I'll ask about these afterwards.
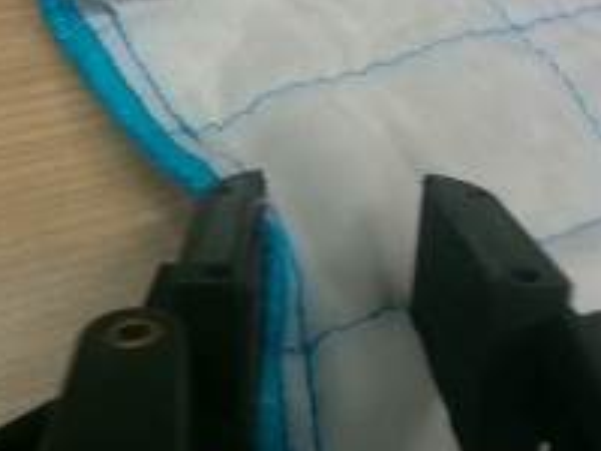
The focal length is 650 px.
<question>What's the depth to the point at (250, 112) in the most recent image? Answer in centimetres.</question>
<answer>13 centimeters</answer>
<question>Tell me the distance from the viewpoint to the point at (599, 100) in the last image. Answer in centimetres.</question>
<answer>14 centimeters</answer>
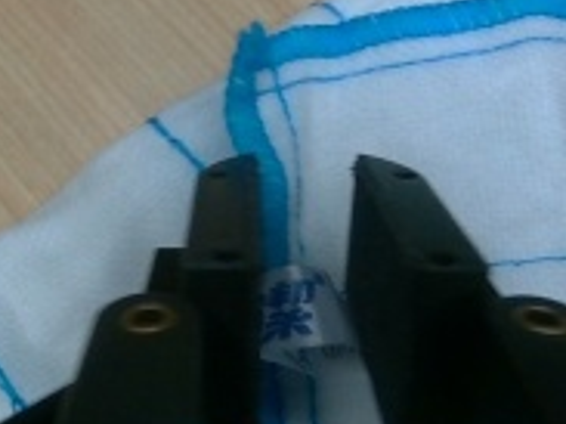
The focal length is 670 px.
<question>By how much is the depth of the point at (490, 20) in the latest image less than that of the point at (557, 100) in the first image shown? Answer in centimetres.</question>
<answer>2 centimeters</answer>
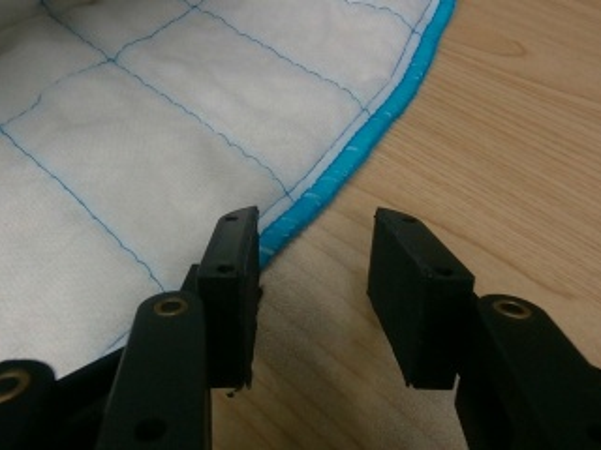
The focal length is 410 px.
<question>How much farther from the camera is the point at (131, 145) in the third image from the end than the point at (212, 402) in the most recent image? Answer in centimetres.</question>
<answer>3 centimeters</answer>
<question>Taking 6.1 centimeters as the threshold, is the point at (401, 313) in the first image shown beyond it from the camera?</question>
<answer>yep</answer>
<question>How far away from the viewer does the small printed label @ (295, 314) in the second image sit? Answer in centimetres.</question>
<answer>10 centimeters</answer>
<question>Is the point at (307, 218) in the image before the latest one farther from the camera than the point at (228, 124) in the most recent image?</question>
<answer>nope</answer>
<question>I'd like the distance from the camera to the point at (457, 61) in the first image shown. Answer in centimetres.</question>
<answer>14 centimeters</answer>
